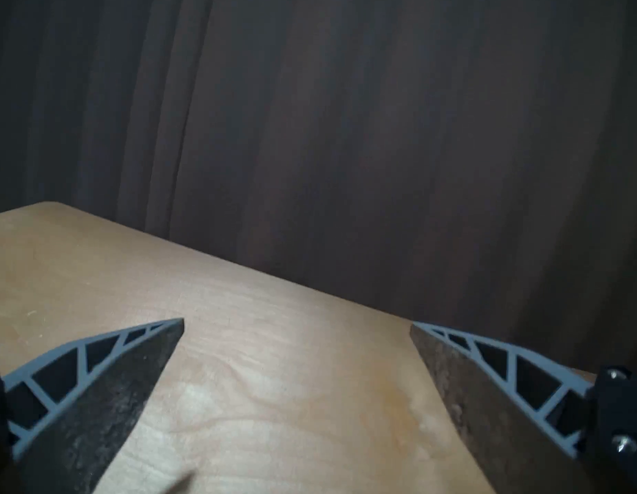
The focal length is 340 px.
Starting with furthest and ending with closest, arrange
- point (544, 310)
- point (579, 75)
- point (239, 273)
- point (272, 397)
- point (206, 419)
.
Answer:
1. point (544, 310)
2. point (579, 75)
3. point (239, 273)
4. point (272, 397)
5. point (206, 419)

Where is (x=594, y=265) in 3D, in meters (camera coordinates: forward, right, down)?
(0.800, 0.711, 0.051)

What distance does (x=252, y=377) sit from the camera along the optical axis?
0.233 meters

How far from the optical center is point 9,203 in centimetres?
102.0

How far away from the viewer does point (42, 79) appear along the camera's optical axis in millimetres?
857

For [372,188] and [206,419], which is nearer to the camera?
[206,419]

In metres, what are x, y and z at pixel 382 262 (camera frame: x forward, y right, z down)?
(0.946, 0.181, 0.044)

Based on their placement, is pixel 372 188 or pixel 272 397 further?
pixel 372 188

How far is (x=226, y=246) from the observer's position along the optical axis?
97.0 cm

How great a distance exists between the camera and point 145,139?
0.888m

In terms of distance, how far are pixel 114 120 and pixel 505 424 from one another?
1.127 metres

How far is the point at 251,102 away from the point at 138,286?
0.694 metres

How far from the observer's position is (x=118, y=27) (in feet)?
2.672

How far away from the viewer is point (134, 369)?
0.082 metres

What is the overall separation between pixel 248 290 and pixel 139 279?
4.14 inches

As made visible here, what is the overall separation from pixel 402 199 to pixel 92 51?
99.8cm

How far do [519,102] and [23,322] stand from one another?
3.170ft

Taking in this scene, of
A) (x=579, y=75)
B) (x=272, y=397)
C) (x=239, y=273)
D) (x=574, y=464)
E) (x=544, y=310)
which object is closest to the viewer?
(x=574, y=464)

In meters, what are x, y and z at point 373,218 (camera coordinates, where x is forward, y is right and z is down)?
(0.910, 0.150, -0.077)

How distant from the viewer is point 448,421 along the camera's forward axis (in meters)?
0.246

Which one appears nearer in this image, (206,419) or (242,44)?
(206,419)

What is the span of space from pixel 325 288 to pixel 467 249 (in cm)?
40.3

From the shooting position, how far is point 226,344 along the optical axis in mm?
256
